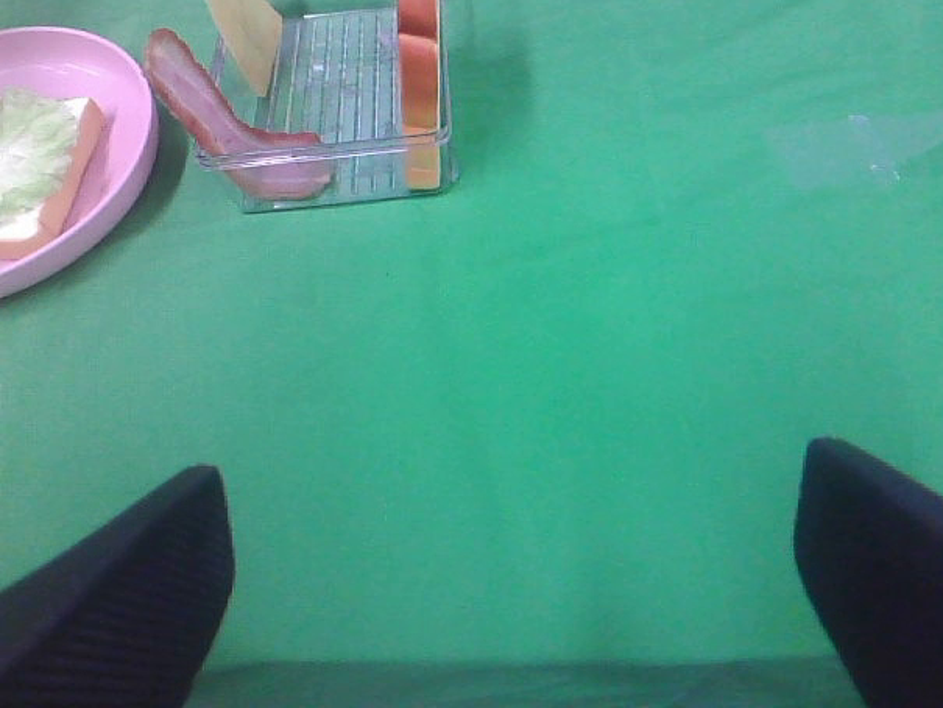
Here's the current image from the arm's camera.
Prompt: How much does the wrist need to advance for the fingertips to be even with the bacon strip at [181, 83] in inches? Roughly is fine. Leave out the unit.
Response: 12

Prompt: Give me the side offset to the bacon strip at [181, 83], measured from the fingertips. In inches, please. Roughly is fine. Leave out the unit. Use signs: + is right.
Response: -6

